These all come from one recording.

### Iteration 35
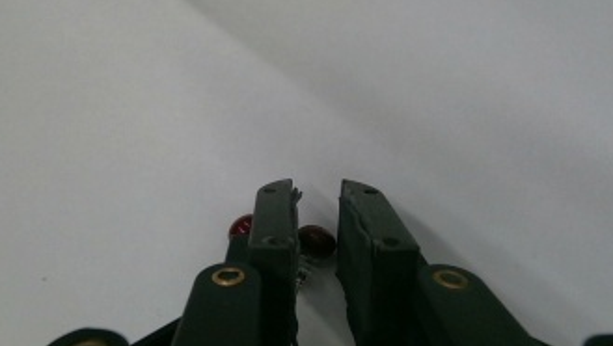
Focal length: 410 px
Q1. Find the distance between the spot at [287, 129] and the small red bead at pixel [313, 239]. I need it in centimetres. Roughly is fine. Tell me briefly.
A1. About 5 centimeters.

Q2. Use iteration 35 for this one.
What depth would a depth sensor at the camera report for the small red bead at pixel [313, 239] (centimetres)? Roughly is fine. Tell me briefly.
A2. Depth: 9 centimeters.


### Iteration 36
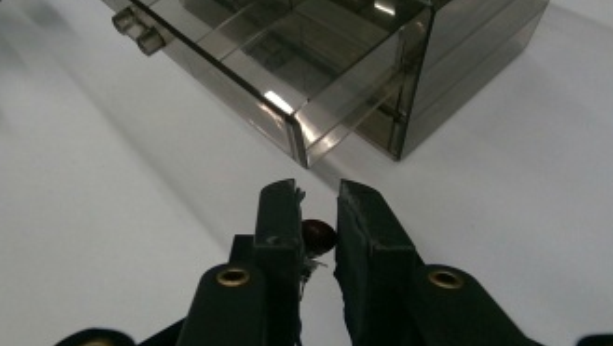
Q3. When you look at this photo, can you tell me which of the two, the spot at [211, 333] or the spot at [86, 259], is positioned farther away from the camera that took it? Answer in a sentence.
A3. The spot at [86, 259] is deeper.


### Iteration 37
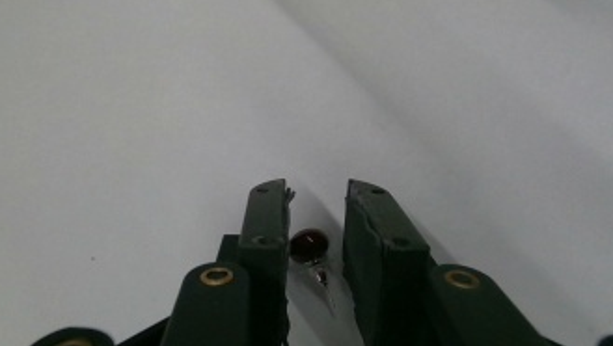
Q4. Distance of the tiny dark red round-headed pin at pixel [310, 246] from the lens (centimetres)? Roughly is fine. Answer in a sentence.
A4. The depth is 11 centimeters.

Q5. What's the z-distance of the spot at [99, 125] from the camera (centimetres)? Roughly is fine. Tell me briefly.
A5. 13 centimeters from the camera.

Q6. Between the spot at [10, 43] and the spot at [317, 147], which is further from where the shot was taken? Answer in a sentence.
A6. The spot at [10, 43] is further.

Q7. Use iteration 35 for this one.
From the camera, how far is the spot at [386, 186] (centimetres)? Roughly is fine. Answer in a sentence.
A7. It's 12 centimeters away.

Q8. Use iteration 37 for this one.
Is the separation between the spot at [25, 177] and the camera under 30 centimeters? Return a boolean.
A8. true

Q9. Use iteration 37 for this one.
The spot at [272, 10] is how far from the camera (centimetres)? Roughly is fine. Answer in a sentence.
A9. I'd estimate 15 centimeters.

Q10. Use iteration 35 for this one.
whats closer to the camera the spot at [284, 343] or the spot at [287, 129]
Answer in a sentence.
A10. That would be the spot at [284, 343].

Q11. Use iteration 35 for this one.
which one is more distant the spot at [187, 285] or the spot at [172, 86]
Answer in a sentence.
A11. The more distant is the spot at [172, 86].

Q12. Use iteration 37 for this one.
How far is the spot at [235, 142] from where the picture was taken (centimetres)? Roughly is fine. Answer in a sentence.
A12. It's about 13 centimeters away.

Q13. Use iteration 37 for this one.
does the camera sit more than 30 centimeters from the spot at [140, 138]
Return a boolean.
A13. false

